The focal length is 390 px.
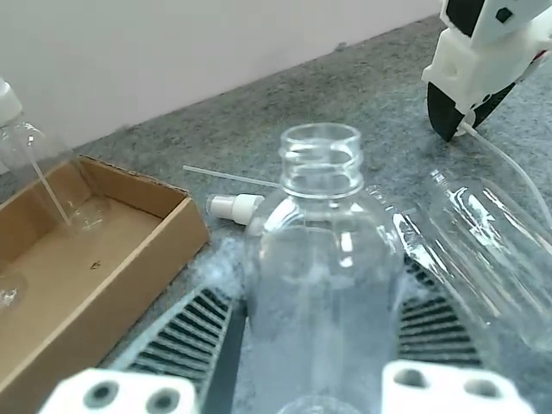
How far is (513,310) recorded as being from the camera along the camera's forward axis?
0.647 feet

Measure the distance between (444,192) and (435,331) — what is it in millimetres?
188

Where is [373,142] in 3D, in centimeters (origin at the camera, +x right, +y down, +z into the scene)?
(8.1, -5.2, 31.9)

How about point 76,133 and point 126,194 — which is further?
point 76,133

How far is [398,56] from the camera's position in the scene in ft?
1.35

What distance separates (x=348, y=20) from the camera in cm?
44.1

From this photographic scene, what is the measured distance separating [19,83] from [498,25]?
402 millimetres

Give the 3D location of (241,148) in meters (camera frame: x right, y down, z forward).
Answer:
(-0.032, -0.053, 0.356)

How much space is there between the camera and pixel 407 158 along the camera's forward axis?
296 millimetres

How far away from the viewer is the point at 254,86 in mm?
435

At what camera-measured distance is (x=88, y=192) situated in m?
0.34

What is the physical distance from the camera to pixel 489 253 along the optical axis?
8.81 inches

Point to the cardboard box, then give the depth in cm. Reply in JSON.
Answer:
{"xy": [129, 285], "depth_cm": 22.9}

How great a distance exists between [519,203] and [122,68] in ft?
1.21

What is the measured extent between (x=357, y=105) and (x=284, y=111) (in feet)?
0.23

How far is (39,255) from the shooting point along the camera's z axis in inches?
12.14

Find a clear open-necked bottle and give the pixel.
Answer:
(323, 276)

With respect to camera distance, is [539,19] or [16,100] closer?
[539,19]

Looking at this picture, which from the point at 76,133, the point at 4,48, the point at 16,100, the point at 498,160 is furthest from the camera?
the point at 76,133
